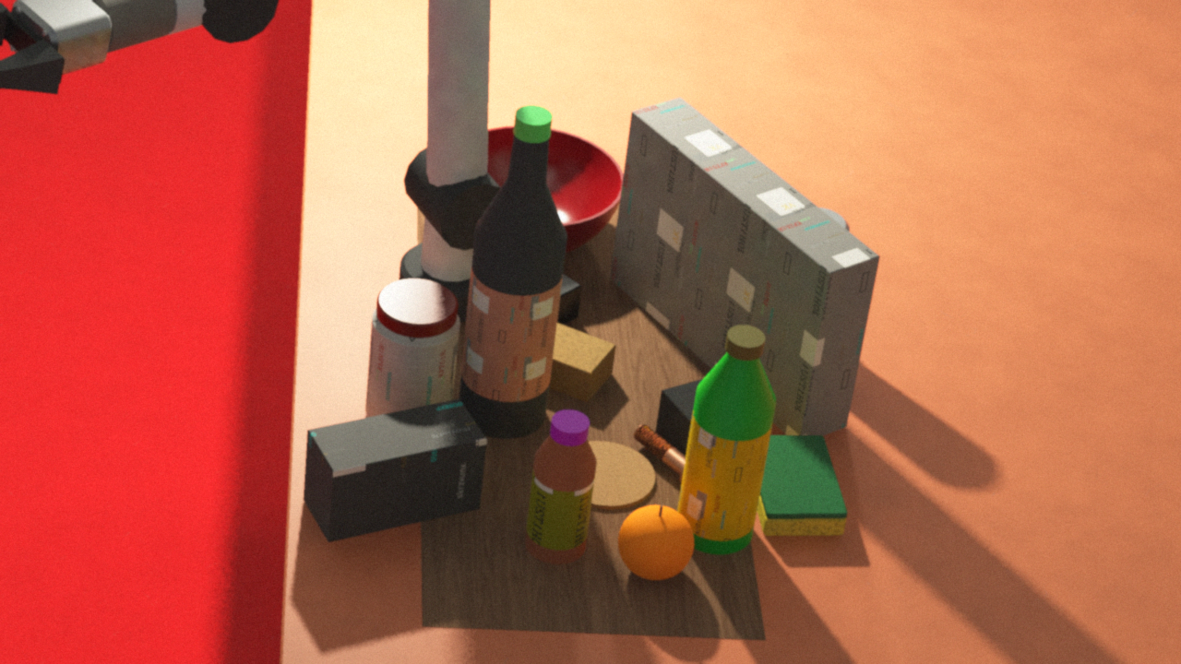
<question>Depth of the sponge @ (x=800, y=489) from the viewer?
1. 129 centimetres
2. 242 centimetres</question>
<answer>2.</answer>
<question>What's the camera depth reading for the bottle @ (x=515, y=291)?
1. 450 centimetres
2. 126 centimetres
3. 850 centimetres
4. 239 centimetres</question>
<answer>4.</answer>
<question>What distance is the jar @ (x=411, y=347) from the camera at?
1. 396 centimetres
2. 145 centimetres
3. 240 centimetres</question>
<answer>3.</answer>
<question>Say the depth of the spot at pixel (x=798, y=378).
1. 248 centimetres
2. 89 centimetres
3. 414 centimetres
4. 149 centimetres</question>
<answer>1.</answer>
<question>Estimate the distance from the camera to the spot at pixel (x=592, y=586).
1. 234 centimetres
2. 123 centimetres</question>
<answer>1.</answer>
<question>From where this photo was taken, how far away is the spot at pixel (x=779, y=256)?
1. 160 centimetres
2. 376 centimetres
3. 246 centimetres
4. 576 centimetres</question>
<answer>3.</answer>
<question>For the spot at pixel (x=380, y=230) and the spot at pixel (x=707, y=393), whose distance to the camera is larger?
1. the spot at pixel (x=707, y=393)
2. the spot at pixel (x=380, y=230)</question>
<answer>2.</answer>
